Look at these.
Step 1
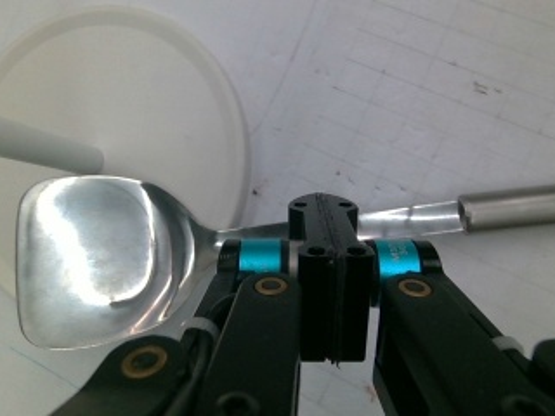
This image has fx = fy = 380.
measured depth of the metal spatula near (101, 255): 205 millimetres
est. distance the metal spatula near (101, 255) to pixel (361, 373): 163 millimetres
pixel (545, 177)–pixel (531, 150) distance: 17 millimetres
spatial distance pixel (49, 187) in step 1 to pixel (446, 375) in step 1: 218 millimetres
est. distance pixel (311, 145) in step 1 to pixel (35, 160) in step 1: 152 millimetres
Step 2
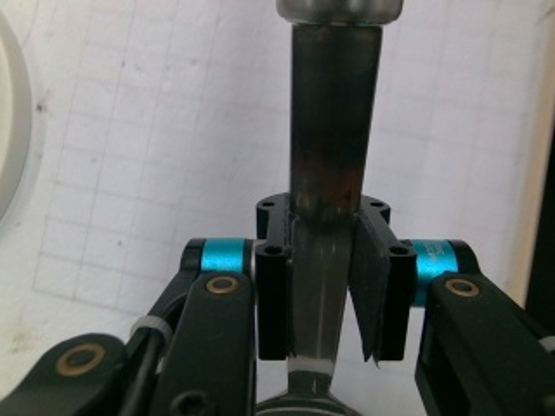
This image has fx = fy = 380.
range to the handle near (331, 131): 79 millimetres
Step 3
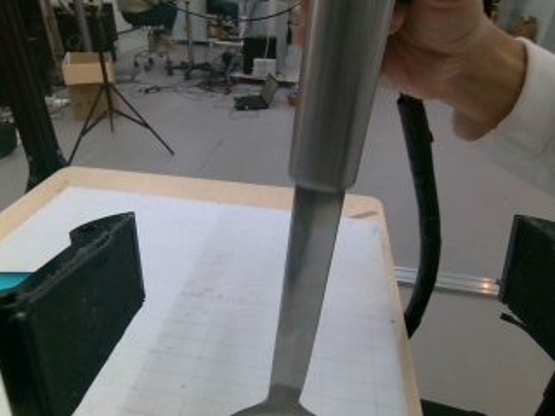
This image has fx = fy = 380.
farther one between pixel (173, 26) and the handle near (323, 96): Pixel (173, 26)
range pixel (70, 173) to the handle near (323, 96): 721 millimetres
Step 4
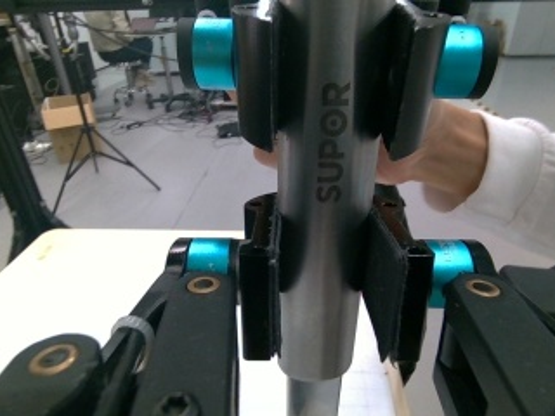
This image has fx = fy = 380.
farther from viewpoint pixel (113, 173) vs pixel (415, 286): Pixel (113, 173)
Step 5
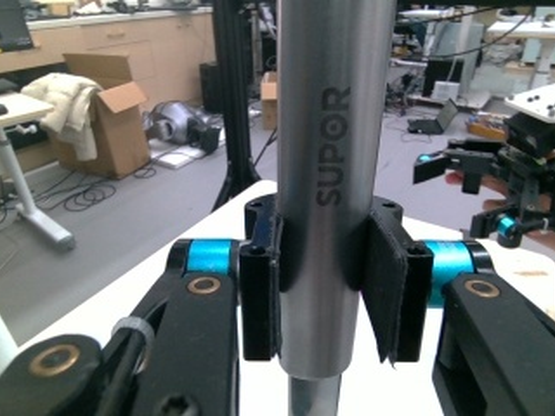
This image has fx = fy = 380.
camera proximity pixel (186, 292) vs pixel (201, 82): Pixel (186, 292)
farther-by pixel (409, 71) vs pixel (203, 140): 1279 millimetres
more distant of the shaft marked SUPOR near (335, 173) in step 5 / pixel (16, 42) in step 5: Pixel (16, 42) in step 5
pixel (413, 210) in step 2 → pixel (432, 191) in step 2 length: 14 millimetres
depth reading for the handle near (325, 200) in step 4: 86 millimetres
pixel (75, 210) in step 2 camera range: 204 millimetres
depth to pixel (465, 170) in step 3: 2335 millimetres
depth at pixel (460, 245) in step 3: 1666 millimetres
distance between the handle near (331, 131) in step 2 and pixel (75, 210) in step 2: 175 millimetres
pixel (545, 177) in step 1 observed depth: 207 millimetres
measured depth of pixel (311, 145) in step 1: 232 millimetres
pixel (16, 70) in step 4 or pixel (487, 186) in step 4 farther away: Pixel (16, 70) in step 4
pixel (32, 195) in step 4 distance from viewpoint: 1323 millimetres
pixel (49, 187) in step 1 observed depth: 206 millimetres
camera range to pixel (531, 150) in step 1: 209 millimetres
